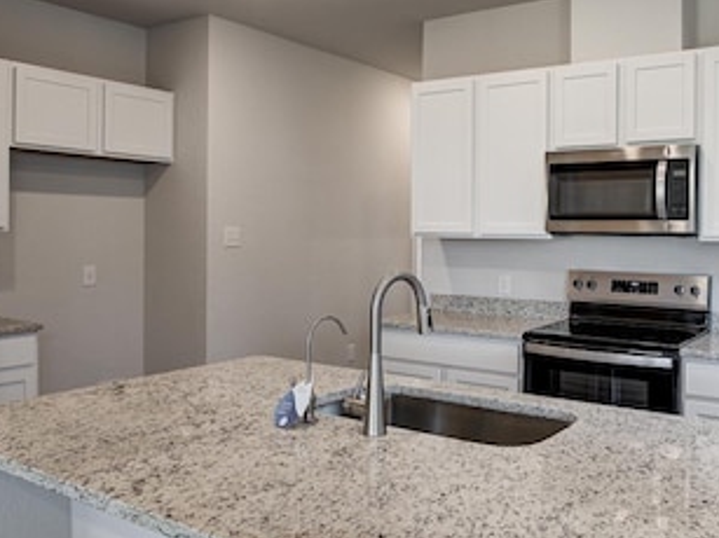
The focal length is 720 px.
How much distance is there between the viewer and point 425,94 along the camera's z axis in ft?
12.4

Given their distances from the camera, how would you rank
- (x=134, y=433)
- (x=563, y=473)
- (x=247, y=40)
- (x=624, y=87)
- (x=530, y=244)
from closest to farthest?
(x=563, y=473)
(x=134, y=433)
(x=624, y=87)
(x=530, y=244)
(x=247, y=40)

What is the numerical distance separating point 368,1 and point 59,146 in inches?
70.9

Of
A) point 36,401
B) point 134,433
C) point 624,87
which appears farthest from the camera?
point 624,87

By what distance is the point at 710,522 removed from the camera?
1136mm

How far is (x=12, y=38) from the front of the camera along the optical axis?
421 cm

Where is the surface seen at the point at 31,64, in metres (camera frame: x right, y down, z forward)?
(-1.77, -1.14, 4.25)

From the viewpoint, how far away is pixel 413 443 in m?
1.62

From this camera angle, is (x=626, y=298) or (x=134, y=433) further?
(x=626, y=298)

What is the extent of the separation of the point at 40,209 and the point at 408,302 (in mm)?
2225

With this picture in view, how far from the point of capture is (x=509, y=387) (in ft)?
10.8

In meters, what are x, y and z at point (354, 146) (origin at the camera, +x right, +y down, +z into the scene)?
(-0.01, -0.94, 5.46)

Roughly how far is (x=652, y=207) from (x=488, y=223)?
0.88 metres

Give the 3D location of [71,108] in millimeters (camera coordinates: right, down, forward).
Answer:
(-1486, -861, 4058)

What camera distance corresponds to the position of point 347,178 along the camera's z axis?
540 cm

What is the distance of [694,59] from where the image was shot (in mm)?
2909

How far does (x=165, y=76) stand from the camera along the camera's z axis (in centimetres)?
467

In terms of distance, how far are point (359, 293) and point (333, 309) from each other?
0.95 ft

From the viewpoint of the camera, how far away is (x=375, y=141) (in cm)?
567

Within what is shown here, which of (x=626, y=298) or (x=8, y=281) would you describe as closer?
(x=626, y=298)

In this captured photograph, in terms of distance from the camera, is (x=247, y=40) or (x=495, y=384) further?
(x=247, y=40)

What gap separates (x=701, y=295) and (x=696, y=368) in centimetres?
67

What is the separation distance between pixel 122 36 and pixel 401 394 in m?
3.48
